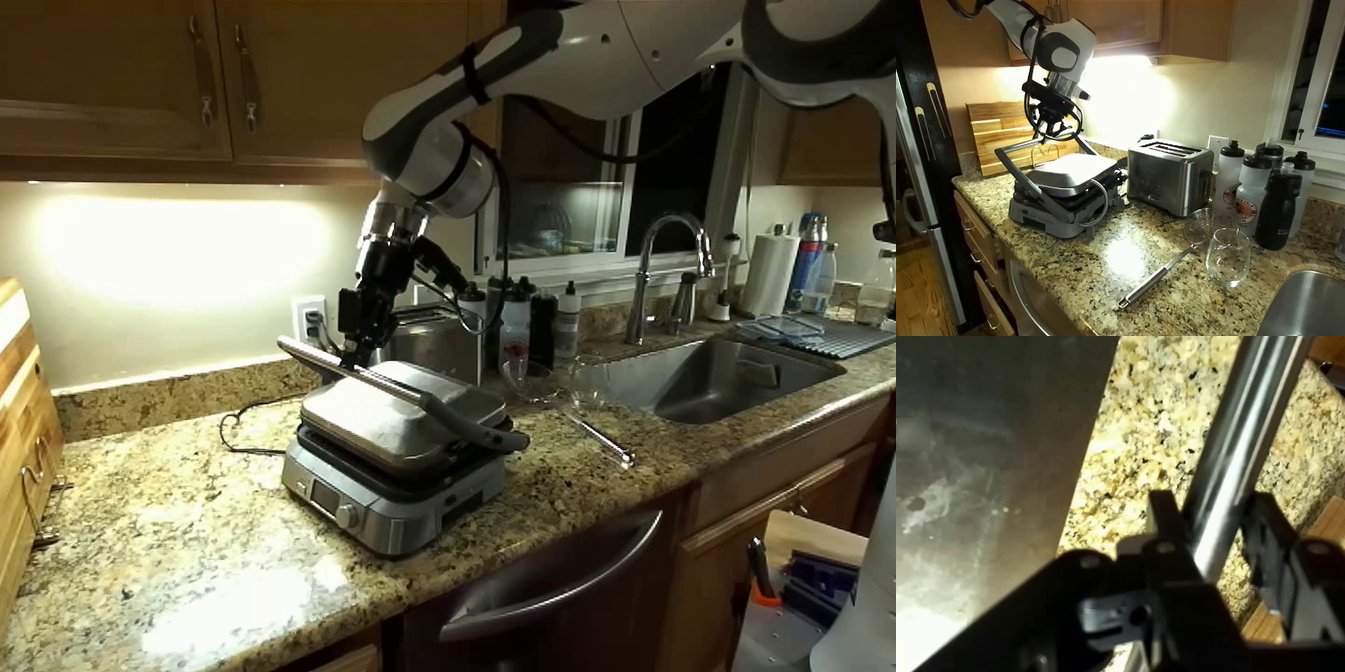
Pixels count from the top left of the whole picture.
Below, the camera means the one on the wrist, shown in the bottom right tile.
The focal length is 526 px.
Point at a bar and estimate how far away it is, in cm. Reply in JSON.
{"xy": [1272, 370], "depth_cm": 14.6}
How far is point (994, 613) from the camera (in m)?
0.102
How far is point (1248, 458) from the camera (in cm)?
15.3
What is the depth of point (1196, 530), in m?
0.160
